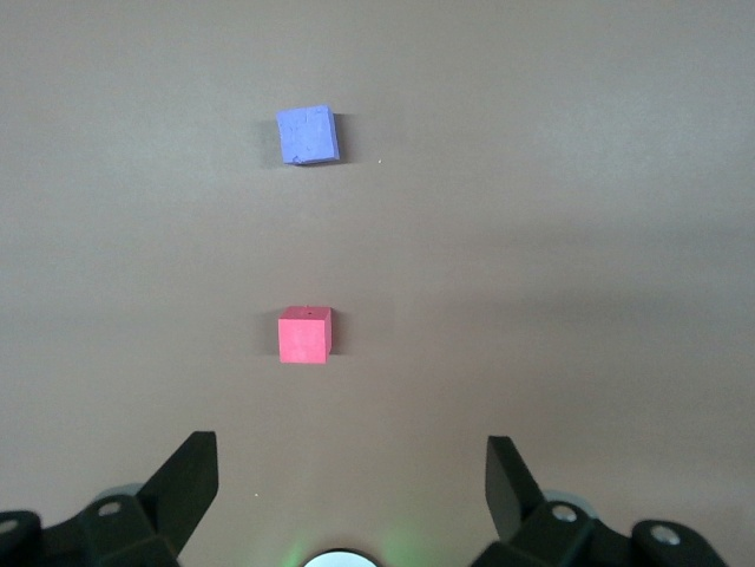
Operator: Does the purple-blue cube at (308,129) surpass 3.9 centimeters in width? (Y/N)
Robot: Y.
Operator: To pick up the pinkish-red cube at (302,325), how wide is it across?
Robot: 6.6 centimeters.
